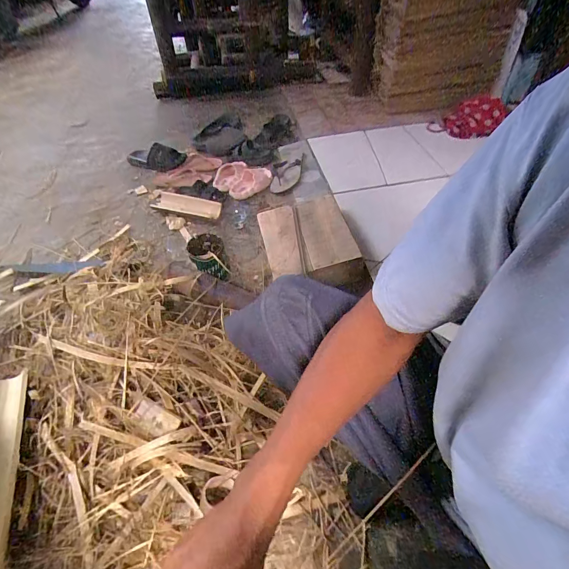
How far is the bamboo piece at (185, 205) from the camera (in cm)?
117.0
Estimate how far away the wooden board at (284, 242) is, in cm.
95.6
